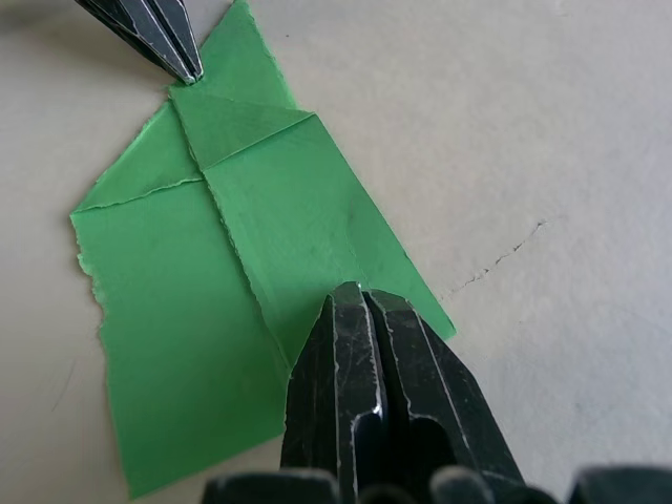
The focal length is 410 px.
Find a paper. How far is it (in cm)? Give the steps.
Position in the image: (232, 215)
Opposite edges: (104, 321), (347, 166)
Size in pixels = sqrt((347 - 104)^2 + (321 - 166)^2) = 288 px
True size ≈ 7.8 cm
Distance = focal length * true size / size in pixels = 410 * 7.8 / 288 = 11.1 cm
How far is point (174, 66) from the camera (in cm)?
13.0
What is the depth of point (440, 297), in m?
0.107
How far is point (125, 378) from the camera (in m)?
0.097
